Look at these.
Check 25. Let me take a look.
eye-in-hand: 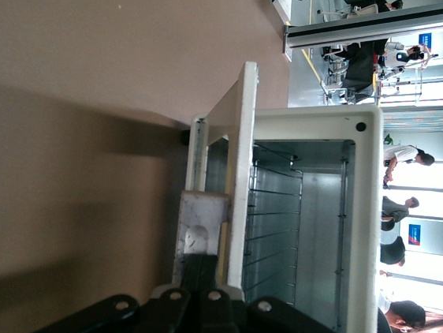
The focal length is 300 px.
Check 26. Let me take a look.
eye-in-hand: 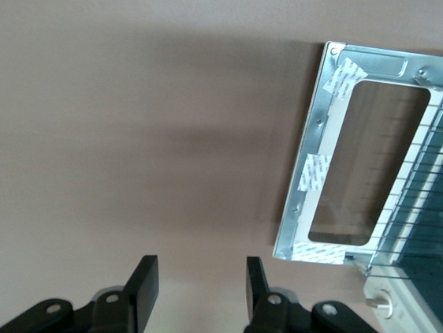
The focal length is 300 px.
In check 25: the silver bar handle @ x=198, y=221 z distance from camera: 0.158 meters.
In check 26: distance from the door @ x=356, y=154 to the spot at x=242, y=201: 0.165 meters.
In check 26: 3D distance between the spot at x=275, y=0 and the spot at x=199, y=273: 0.396 meters.
